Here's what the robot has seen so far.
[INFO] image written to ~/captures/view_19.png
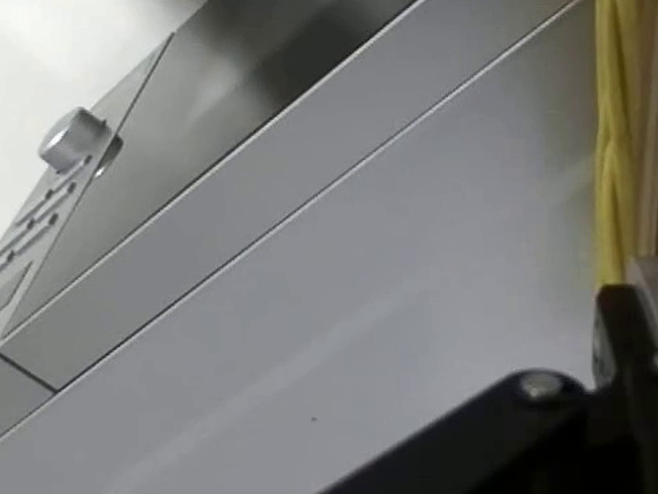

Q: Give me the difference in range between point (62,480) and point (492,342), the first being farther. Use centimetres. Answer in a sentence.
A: Along the optical axis, point (62,480) lies beyond point (492,342) by 5.1 cm.
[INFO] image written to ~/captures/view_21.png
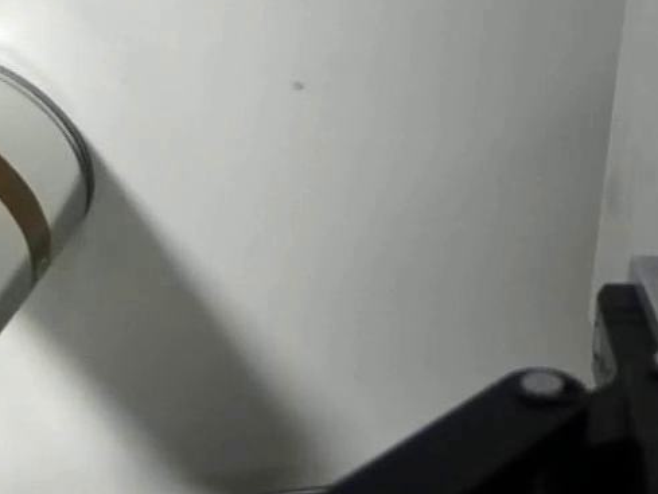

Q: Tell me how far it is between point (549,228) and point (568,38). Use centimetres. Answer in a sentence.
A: A string stretched from point (549,228) to point (568,38) would measure 6.4 cm.
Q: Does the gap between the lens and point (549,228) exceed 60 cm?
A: no
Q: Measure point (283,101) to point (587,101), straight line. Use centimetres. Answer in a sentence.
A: From point (283,101) to point (587,101) it is 8.9 cm.
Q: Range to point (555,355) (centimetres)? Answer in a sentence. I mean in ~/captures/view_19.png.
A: From where the picture was taken, point (555,355) is about 28.1 cm away.
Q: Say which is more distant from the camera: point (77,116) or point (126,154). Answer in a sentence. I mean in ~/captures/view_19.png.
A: Comparing point (77,116) with point (126,154), the object at greater depth is point (77,116).
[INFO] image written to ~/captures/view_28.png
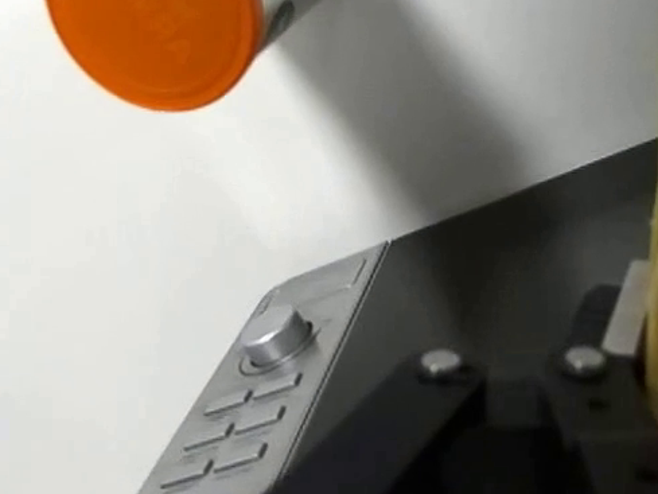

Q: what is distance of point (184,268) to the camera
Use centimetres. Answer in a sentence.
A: The camera's distance to point (184,268) comes out to 54.8 cm.
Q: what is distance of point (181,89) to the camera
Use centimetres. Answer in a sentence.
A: Seen from the camera, point (181,89) lies at a depth of 34.0 cm.
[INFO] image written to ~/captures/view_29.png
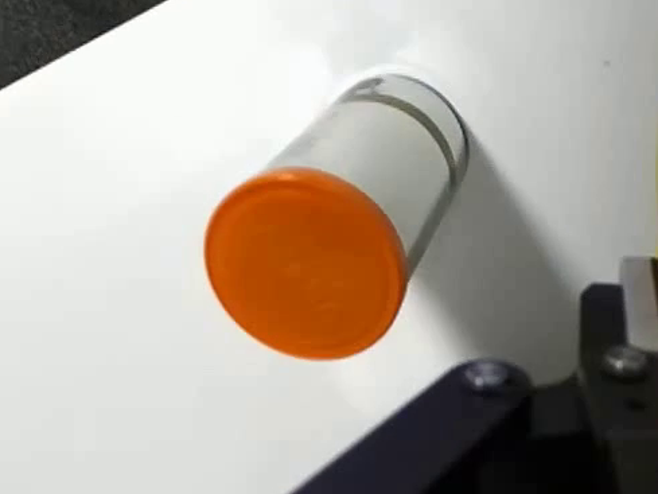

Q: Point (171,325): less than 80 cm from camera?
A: yes
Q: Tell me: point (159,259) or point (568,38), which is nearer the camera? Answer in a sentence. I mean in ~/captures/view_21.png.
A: Depth-wise, of point (159,259) and point (568,38), the nearer is point (568,38).
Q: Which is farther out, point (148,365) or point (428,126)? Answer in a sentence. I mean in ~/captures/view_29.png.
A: Of point (148,365) and point (428,126), the one sitting further away is point (148,365).
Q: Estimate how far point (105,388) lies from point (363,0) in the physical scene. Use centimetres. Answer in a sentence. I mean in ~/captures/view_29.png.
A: Point (363,0) and point (105,388) sit about 29.8 cm from each other.
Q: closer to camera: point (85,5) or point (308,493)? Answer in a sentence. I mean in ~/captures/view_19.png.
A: From the camera's viewpoint, the closer of point (85,5) and point (308,493) is point (308,493).
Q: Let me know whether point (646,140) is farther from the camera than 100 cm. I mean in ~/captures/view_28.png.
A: no
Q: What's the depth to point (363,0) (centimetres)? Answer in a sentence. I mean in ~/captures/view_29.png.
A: The camera is separated from point (363,0) by 42.5 cm.
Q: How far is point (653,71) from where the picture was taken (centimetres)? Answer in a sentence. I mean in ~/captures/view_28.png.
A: The camera is separated from point (653,71) by 41.0 cm.
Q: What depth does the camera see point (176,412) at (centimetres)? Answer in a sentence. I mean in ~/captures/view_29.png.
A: The depth of point (176,412) is 57.9 cm.
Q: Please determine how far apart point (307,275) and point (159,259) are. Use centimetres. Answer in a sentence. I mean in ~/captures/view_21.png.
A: A straight line from point (307,275) to point (159,259) would be 5.1 cm long.
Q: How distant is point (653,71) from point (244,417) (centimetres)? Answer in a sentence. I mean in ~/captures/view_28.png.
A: The direct distance between point (244,417) and point (653,71) works out to 24.0 cm.
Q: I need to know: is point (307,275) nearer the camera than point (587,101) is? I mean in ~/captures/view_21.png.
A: no
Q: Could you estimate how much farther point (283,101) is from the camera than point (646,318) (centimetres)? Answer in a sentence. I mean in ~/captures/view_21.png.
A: The depth offset of point (283,101) relative to point (646,318) is 13.1 cm.
